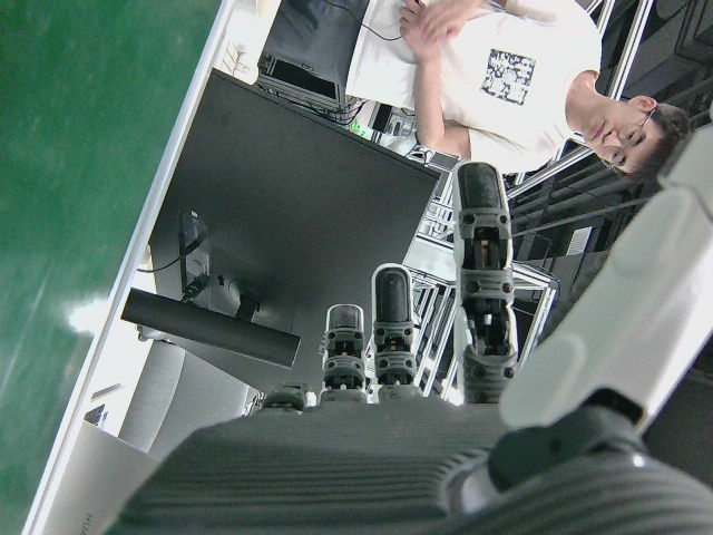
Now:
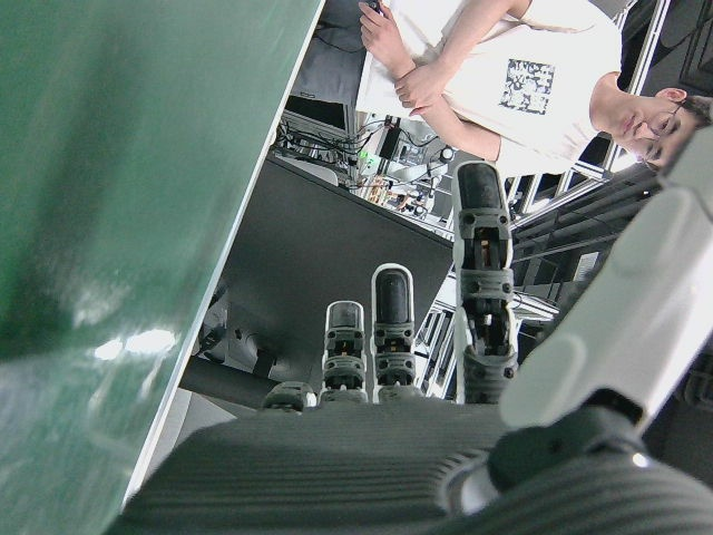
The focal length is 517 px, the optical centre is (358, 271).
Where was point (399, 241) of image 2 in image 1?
[379, 172]
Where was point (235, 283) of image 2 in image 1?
[217, 227]
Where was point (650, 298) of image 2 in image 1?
on the gripper
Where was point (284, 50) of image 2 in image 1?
out of view
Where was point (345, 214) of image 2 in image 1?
[325, 145]
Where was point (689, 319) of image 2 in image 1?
on the gripper
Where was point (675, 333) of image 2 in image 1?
on the gripper
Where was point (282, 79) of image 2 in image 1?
out of view
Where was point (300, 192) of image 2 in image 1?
[278, 123]
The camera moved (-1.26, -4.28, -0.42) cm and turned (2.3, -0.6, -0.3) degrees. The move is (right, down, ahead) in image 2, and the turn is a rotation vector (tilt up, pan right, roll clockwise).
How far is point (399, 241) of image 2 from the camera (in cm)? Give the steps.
Same point in image 1: (379, 172)
Lens distortion: small
With the camera's turn undone = (379, 172) rotated by (-2.3, 0.6, 0.3) degrees = (385, 193)
Disparity in y = 193 − 241 = -48 px
Pixels from centre = 193 − 271 = -78 px
Depth = (focal length × move down − pixels from centre × move ahead) ÷ disparity = (517 × (-4.28) − (-78) × (-0.42)) ÷ (-48) = (-2212.76 − 32.76) ÷ (-48) = -2245.52 ÷ (-48) = 46.8 cm
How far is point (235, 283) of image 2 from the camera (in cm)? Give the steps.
Same point in image 1: (217, 227)
Lens distortion: small
With the camera's turn undone = (217, 227) rotated by (-2.3, 0.6, 0.3) degrees = (223, 247)
Disparity in y = 247 − 283 = -36 px
Pixels from centre = 247 − 271 = -24 px
Depth = (focal length × move down − pixels from centre × move ahead) ÷ disparity = (517 × (-4.28) − (-24) × (-0.42)) ÷ (-36) = (-2212.76 − 10.08) ÷ (-36) = -2222.84 ÷ (-36) = 61.7 cm
